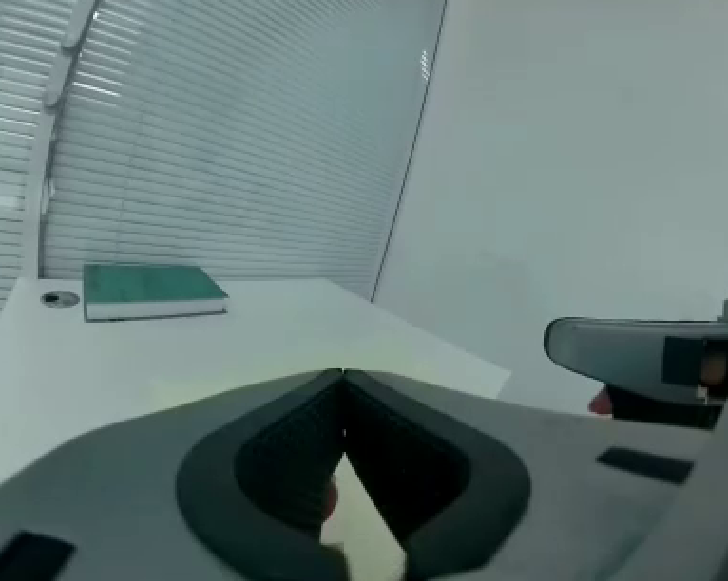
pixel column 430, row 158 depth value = 40.7 inches.
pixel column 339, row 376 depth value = 4.3 inches.
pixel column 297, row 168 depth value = 28.3 inches.
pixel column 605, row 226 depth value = 31.8 inches.
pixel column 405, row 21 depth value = 29.5 inches.
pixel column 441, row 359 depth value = 24.3 inches.
